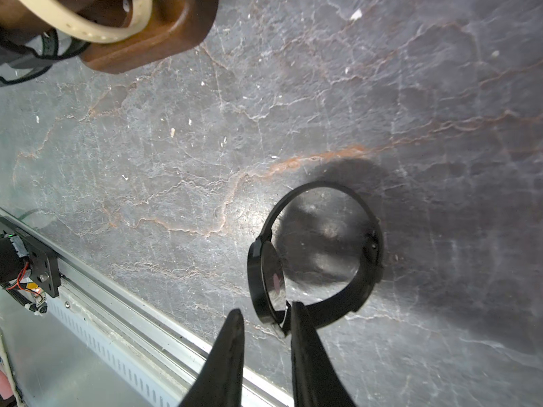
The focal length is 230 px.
viewer distance to the loose black watch (centimeters): 11
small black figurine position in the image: no small black figurine in view
metal rail pixel: x=120, y=295
